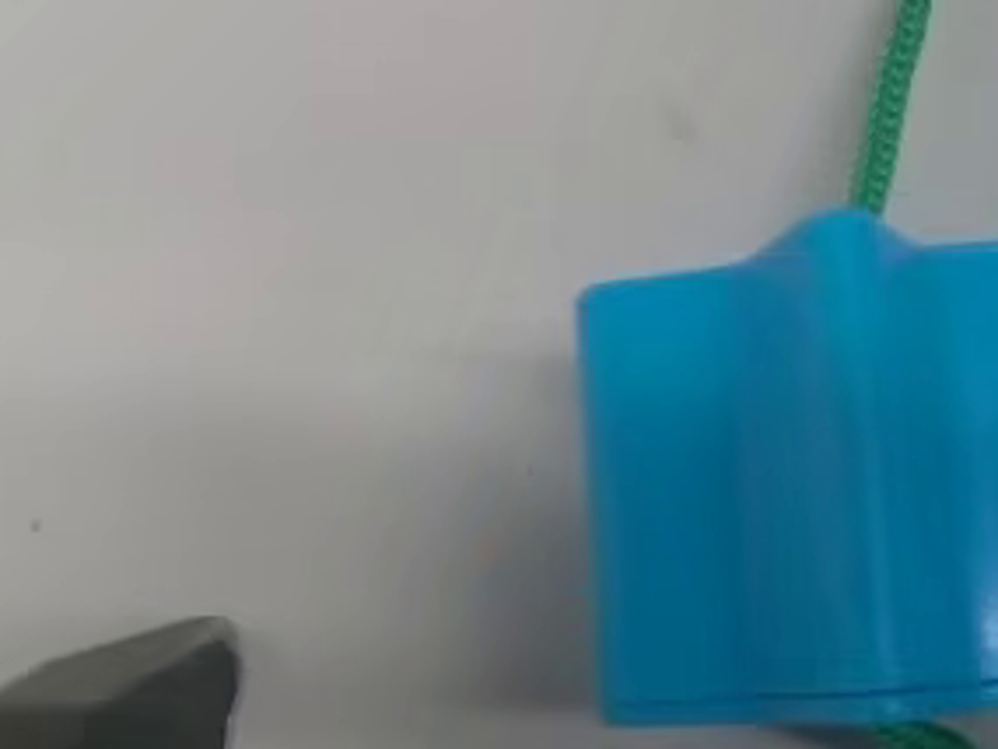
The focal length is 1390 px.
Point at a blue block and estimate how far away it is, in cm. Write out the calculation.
Position in the image: (849, 428)
Edges: (824, 216), (875, 721)
Size in pixels = √((875 − 824)² + (721 − 216)²) = 508 px
Actual size ≈ 2.8 cm
Distance = focal length × actual size / size in pixels = 1390 × 2.8 / 508 = 7.7 cm
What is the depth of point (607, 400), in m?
0.08
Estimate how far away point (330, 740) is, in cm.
10.3
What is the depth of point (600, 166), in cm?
10.5
